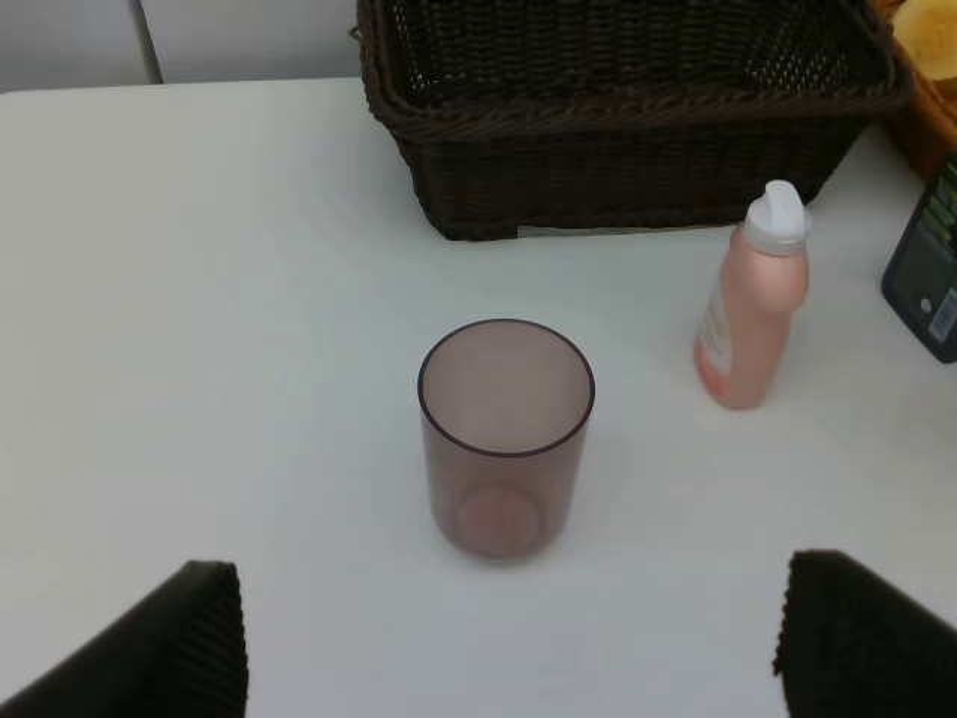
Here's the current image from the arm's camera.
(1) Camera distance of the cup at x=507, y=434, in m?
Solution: About 0.413 metres.
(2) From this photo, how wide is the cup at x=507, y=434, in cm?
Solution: About 6.2 centimetres.
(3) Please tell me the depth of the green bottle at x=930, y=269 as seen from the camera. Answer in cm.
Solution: About 48.5 centimetres.
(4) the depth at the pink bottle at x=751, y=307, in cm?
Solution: About 42.5 centimetres.
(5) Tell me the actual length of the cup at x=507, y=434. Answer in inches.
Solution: About 4.3 inches.
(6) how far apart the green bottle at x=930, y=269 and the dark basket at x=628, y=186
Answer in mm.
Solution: About 166 millimetres.
